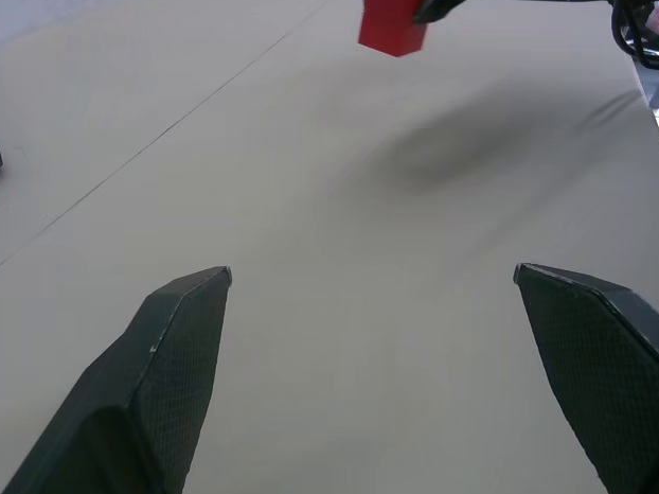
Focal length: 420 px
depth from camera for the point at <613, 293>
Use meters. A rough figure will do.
about 0.07 meters

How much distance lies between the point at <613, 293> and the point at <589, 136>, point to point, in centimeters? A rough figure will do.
about 32 centimeters

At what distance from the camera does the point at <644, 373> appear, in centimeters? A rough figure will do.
about 6 centimeters

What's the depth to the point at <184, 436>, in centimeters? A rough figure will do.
about 7 centimeters

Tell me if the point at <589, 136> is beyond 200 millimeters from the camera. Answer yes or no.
yes

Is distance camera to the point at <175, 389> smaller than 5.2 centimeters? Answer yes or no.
no

